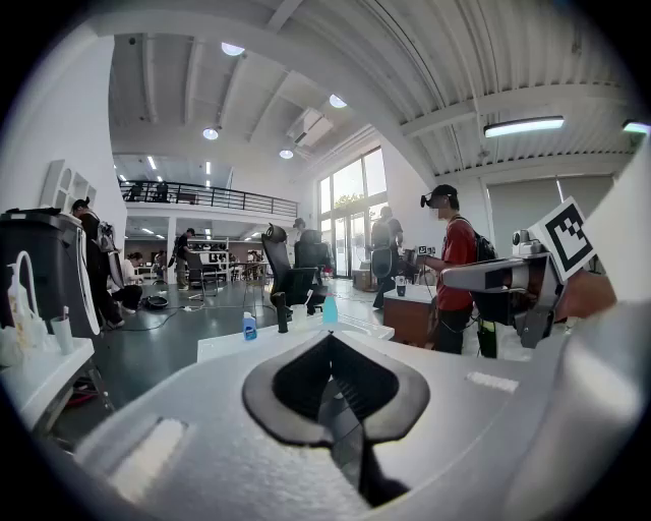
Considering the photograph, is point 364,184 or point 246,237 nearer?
point 364,184

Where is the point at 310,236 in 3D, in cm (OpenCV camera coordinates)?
(-19.1, -25.5, 177.5)

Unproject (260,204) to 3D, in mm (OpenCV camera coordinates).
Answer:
(-2637, -2172, 5668)

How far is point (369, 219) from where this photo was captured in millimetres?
4679

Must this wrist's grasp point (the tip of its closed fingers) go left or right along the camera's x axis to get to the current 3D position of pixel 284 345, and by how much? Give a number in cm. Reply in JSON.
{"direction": "left", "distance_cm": 16.5}

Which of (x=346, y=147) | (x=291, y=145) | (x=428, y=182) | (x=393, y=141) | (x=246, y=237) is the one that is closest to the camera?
(x=393, y=141)

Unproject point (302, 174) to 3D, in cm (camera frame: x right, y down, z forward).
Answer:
(-105.6, -362.9, 611.7)

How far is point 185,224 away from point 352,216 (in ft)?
20.303

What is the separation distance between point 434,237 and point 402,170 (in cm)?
192.8

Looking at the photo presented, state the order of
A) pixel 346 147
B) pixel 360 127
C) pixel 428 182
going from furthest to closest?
pixel 346 147
pixel 360 127
pixel 428 182

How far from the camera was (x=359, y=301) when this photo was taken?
2805mm

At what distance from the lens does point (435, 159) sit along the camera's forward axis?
7.350ft

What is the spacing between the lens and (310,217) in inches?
247.04

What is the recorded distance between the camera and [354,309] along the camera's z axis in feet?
7.743

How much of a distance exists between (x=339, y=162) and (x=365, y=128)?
1710mm

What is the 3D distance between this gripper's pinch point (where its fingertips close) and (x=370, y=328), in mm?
625

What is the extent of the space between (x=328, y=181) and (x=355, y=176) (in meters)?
1.408

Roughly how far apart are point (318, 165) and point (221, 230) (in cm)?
487.8

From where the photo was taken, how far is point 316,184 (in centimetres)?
625.2

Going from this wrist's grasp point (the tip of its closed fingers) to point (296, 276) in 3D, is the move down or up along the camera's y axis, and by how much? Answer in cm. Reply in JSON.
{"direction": "down", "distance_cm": 8.9}

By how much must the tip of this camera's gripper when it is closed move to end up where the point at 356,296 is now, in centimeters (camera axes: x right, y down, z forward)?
(61.2, 75.4, 304.3)

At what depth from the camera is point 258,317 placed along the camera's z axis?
1964 mm

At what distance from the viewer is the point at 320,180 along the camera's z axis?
6271 millimetres

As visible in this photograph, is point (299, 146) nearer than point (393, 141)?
No

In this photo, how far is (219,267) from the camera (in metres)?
5.059

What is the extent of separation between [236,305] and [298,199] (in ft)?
18.950

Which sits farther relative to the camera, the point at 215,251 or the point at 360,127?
the point at 215,251
